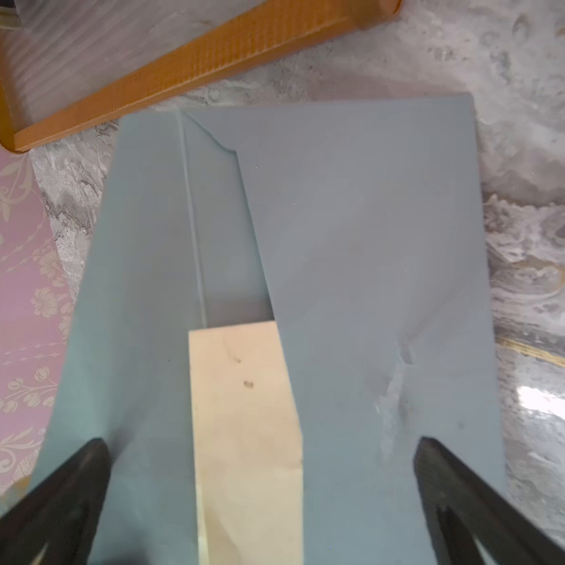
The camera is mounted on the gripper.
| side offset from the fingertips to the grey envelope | 0.025 m to the left |
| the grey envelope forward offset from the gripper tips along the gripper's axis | 0.040 m |
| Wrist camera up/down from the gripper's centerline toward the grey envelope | up |
